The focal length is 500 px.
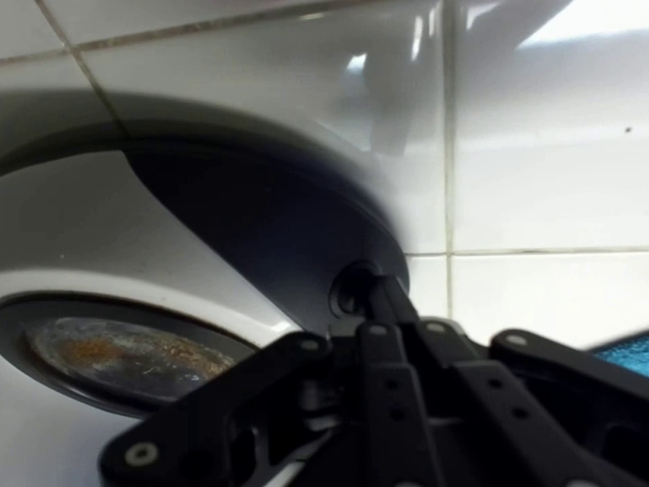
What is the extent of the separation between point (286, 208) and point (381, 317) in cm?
4.9

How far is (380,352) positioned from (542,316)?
15.6cm

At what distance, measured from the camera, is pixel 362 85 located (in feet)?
0.489

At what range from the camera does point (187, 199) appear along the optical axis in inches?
6.33

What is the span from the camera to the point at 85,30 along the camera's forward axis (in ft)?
0.469

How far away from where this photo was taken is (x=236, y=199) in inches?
6.35

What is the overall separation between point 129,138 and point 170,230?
0.041m

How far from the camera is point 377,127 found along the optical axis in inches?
6.35

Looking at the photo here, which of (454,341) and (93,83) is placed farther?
(93,83)

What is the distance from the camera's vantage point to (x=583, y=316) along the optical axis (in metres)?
0.239

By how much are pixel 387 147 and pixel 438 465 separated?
0.369 ft

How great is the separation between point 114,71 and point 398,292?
114 mm

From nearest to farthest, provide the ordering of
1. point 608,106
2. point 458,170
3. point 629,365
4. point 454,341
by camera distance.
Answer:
1. point 454,341
2. point 608,106
3. point 458,170
4. point 629,365

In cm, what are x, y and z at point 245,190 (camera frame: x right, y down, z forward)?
(-2.6, -1.7, 16.1)

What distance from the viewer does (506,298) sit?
235mm

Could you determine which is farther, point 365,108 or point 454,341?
point 365,108

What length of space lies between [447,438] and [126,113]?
144mm

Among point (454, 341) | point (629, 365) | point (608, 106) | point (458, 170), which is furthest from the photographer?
point (629, 365)

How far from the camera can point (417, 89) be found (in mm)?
149

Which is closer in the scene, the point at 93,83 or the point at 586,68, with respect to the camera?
the point at 586,68

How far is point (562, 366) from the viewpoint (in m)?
0.114

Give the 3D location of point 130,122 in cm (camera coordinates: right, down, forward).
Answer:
(-6.9, -4.3, 17.1)

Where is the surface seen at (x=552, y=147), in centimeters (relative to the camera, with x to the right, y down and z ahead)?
(7.1, -3.0, 16.1)
